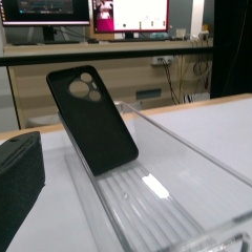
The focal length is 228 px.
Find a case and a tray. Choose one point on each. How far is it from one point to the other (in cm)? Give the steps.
Case: at (94, 121), depth ≈ 31.9 cm
Tray: at (181, 199), depth ≈ 23.5 cm
Offset in the image plane ≈ 13.1 cm
Depth offset = 31.9 - 23.5 = 8.4 cm
Total distance = √(offset in the image plane² + depth offset²) = √(13.1² + 8.4²) = 15.6 cm
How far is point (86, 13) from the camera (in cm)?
169.9
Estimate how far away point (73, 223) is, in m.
0.224
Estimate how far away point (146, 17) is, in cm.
181.3
